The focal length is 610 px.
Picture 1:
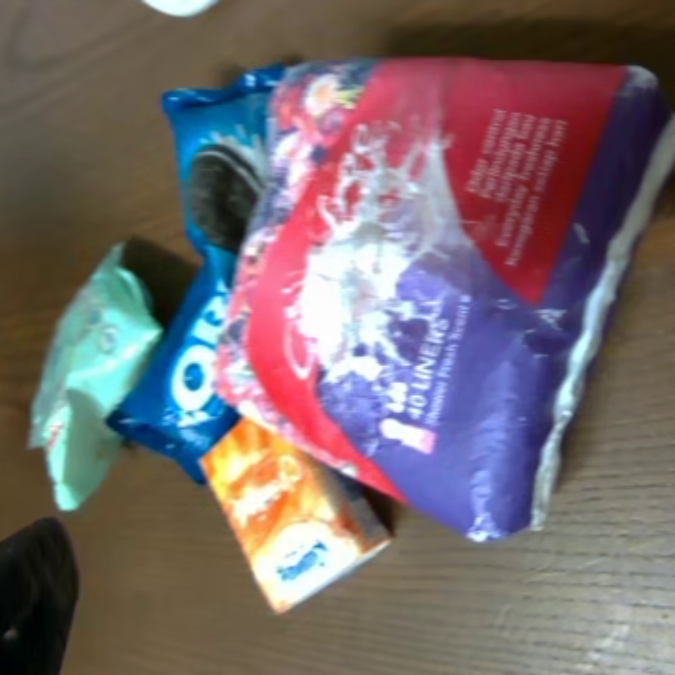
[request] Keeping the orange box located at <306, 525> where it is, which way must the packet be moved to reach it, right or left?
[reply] left
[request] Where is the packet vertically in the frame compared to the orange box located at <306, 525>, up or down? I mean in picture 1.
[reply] up
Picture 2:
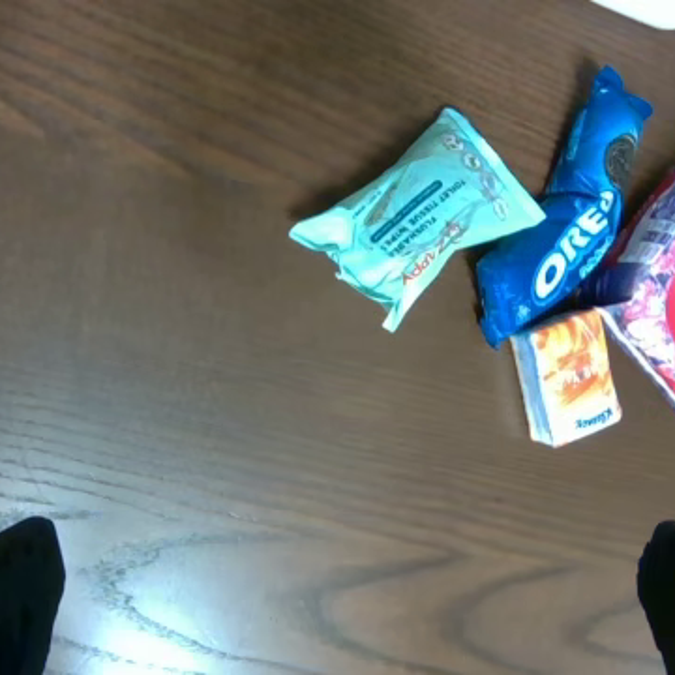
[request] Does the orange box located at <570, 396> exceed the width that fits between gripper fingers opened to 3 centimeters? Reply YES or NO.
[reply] YES
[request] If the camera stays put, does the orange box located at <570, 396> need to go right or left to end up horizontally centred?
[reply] left
